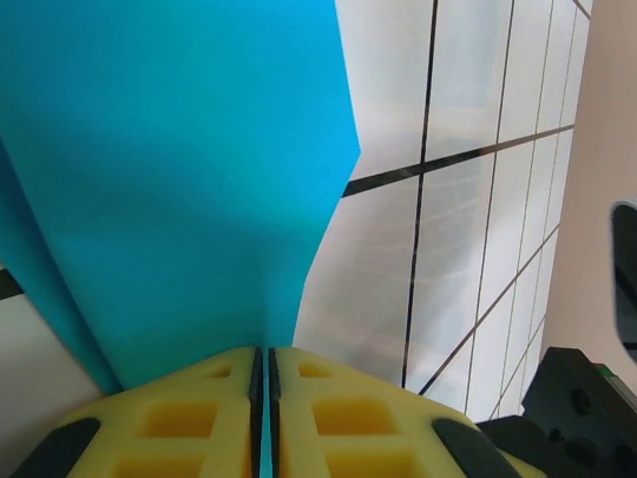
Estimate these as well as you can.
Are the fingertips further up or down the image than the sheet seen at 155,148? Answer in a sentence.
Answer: In the image, the fingertips appear further down.
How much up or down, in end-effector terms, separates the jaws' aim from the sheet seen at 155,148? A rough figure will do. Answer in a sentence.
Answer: On the wrist cam picture, the sheet seen at 155,148 is away from where the fingers aim, vertically, by 2 inches up.
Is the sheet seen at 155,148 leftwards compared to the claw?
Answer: Yes.
